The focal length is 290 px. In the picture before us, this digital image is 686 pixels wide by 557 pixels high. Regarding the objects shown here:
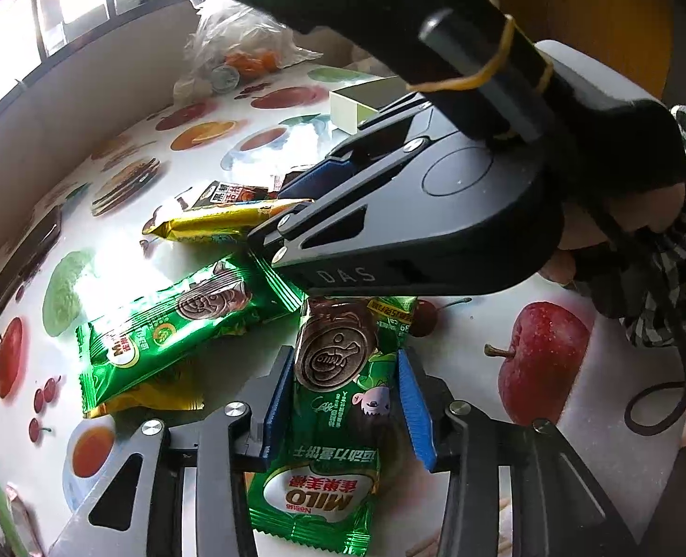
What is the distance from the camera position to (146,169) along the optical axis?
0.239m

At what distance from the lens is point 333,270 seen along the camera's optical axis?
7.5 cm

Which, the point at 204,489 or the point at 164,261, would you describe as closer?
the point at 204,489

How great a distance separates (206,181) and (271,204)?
0.350ft

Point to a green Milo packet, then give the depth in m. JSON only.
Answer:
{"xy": [341, 389], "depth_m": 0.106}

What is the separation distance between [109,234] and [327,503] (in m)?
0.254

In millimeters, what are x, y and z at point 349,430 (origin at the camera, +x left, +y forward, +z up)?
(-3, 98, -58)

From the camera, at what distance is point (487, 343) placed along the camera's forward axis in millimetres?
132

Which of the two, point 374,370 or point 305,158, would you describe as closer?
point 374,370

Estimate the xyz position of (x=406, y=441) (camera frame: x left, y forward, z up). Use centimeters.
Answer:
(-2.8, 10.9, -7.1)

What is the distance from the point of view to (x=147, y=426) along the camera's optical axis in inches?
2.46

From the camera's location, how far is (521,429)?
65 mm

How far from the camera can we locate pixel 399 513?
0.295 feet

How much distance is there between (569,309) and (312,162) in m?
0.218

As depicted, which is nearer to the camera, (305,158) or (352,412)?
(352,412)

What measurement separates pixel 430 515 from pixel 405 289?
0.104 m

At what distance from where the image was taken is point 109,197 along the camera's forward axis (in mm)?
219

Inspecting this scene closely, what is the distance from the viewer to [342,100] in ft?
0.707
